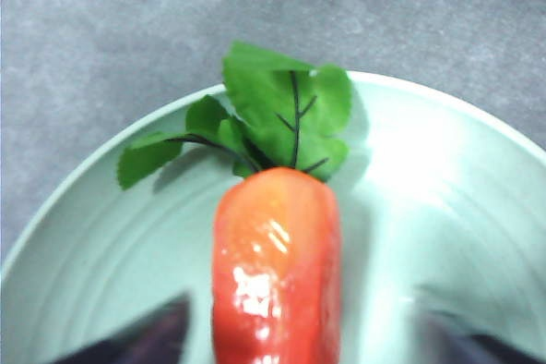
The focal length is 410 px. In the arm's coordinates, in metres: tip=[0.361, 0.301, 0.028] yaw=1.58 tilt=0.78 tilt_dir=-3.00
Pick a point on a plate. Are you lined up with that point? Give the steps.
Plate: at (464, 221)
Spot straight below the gripper: (302, 300)
Gap right in the picture ≈ 0.055 m
Gap up in the picture ≈ 0.027 m
Picture right, in the arm's axes = (cos(yaw), sin(yaw)) = (cos(1.58), sin(1.58)) = (-0.009, 1.000)
Picture up, in the arm's axes = (-sin(yaw), cos(yaw)) = (-1.000, -0.009)
Move = gap right × picture right + gap up × picture up = 0.055 × (-0.009, 1.000) + 0.027 × (-1.000, -0.009) = (-0.027, 0.055) m
Target = tip + move = (0.361, 0.301) + (-0.027, 0.055) = (0.334, 0.356) m
Distance to move = √((-0.027)² + 0.055²) = 0.061 m
Lined up (within 0.02 m)? 0.061 ≥ 0.02, so no
